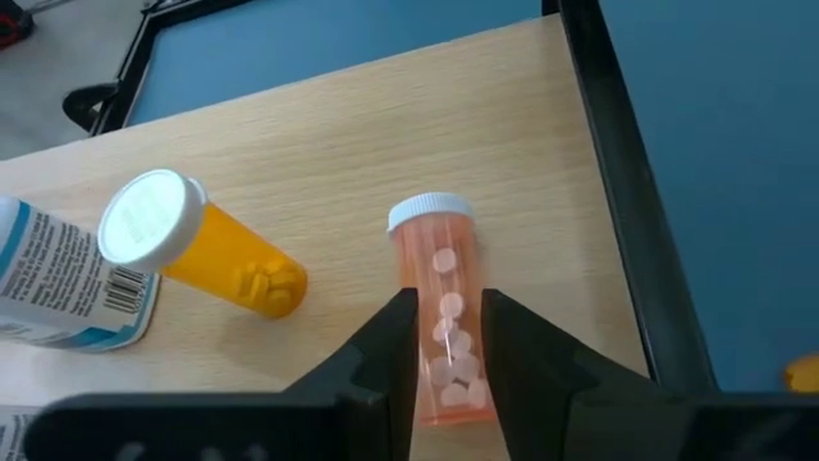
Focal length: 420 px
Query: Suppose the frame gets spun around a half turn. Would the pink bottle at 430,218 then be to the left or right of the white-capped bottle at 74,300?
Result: left
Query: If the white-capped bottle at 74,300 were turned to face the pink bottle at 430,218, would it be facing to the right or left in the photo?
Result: right
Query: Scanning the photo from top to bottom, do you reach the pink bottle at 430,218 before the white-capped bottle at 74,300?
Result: yes
